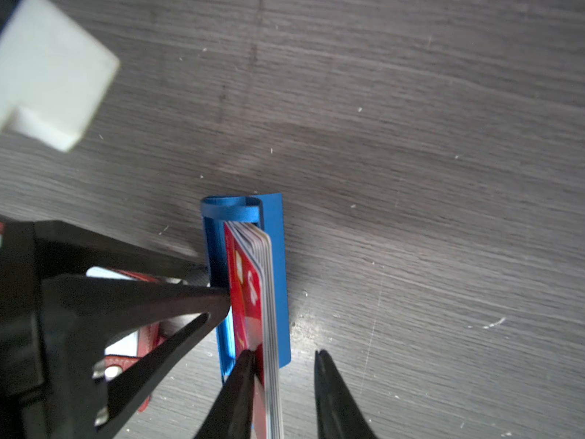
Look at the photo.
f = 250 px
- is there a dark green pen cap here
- No
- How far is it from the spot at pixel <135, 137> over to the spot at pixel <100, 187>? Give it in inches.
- 1.6 in
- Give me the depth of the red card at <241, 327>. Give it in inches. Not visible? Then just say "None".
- 4.3 in
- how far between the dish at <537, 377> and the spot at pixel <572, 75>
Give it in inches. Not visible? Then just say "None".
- None
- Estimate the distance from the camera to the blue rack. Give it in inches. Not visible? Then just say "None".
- 4.4 in
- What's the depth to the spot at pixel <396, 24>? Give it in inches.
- 4.7 in
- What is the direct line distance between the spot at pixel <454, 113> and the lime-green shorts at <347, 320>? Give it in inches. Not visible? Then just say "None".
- None
